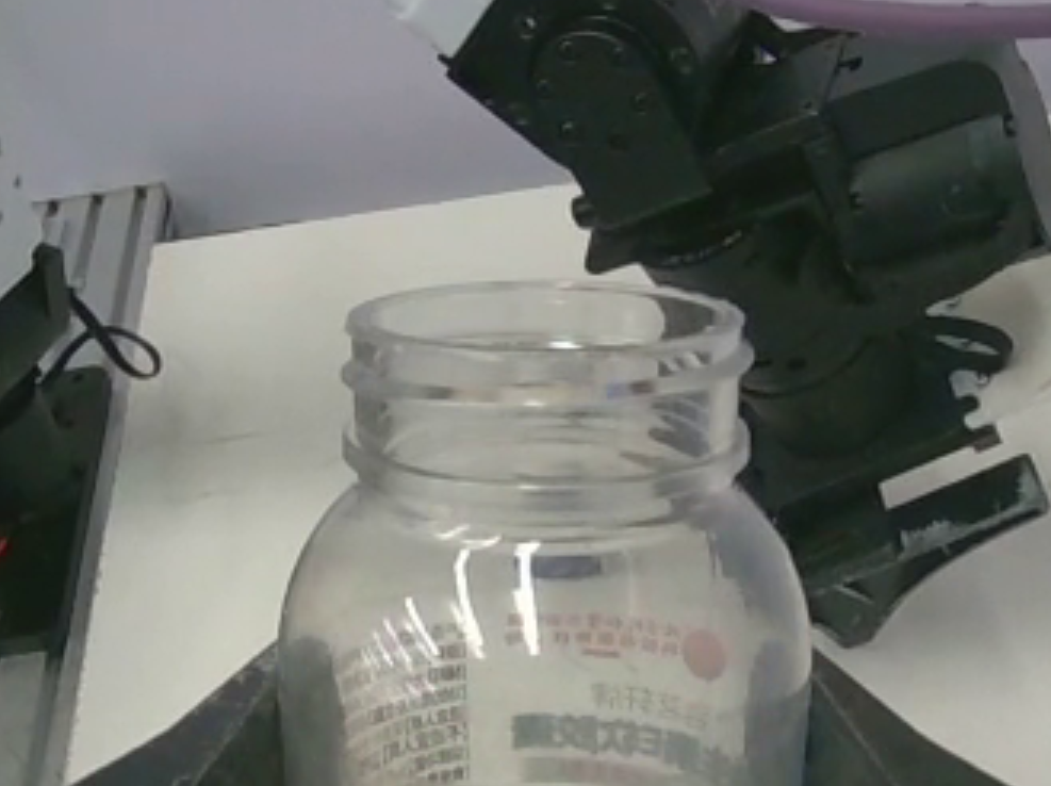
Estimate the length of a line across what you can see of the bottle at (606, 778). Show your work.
True size ≈ 4.8 cm
Edges: (289, 778), (800, 778)
Size in the image = 800 − 289 = 511 px
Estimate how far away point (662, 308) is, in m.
0.12
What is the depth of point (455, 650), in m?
0.10
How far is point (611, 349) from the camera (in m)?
0.10
